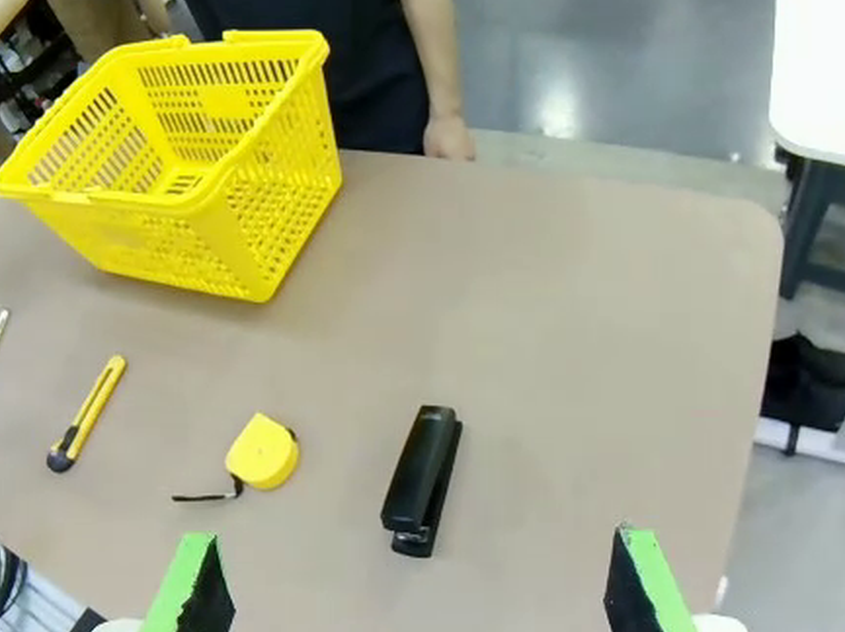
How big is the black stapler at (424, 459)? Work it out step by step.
True span ≈ 11.9 cm
Endpoints: (401, 552), (438, 406)
Apparent span = √((438 − 401)² + (552 − 406)²) = 151 px
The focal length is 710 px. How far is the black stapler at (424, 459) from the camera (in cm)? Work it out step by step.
Depth = focal length × true span / apparent span = 710 × 11.9 / 151 = 56.0 cm
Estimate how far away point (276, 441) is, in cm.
60.4
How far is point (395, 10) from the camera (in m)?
0.879
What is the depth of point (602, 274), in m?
0.648
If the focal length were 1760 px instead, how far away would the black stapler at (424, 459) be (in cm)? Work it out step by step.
Depth = focal length × true span / apparent span = 1760 × 11.9 / 151 = 138.7 cm
